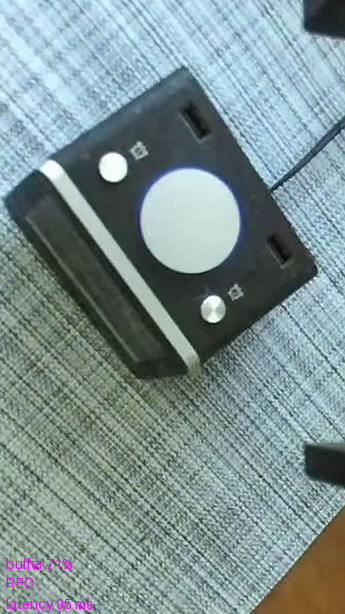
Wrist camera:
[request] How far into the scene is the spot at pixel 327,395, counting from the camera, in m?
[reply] Roughly 0.383 m
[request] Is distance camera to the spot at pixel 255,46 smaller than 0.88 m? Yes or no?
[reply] Yes
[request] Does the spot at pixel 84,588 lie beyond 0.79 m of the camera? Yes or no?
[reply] No
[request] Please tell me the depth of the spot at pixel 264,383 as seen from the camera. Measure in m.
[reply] Roughly 0.375 m
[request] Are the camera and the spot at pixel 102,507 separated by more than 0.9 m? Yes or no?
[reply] No
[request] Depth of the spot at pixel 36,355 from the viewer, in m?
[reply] Roughly 0.347 m
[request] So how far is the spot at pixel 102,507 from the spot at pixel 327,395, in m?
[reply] Roughly 0.127 m
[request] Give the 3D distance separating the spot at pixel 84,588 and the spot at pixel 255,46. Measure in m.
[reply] Roughly 0.272 m
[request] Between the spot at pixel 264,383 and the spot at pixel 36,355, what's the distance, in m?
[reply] Roughly 0.112 m
